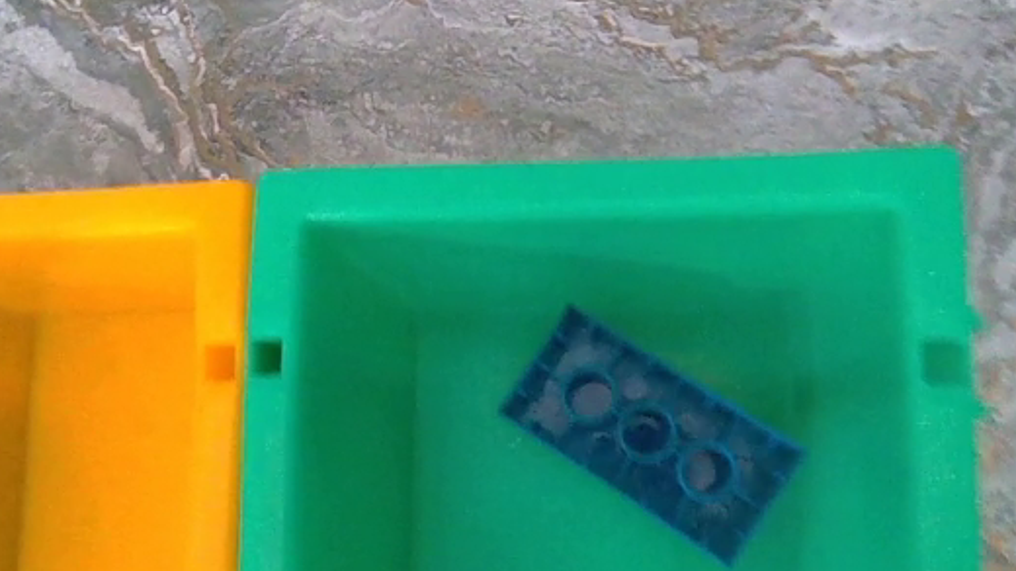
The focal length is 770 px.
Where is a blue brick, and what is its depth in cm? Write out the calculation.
Pixel: (675, 446)
Edges: (540, 356), (764, 506)
Span in the image = √((764 - 540)² + (506 - 356)²) = 270 px
True span ≈ 6.1 cm
Depth = focal length × true span / span in the image = 770 × 6.1 / 270 = 17.4 cm
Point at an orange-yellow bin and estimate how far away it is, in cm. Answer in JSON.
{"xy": [53, 335], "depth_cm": 23.0}
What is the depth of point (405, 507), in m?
0.200
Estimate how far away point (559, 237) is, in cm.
14.0
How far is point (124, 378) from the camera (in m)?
0.225
